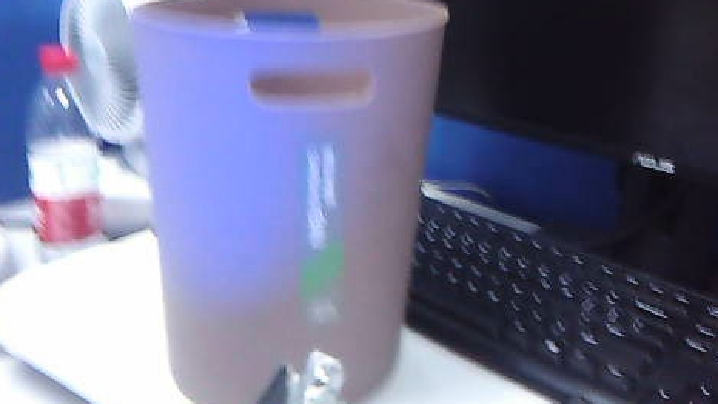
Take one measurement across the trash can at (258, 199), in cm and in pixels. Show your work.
True size ≈ 16.0 cm
Opposite edges: (155, 211), (418, 182)
Size in the image = √((418 − 155)² + (211 − 182)²) = 265 px
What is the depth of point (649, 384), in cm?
45.6
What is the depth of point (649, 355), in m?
0.480
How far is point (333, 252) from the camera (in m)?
0.401
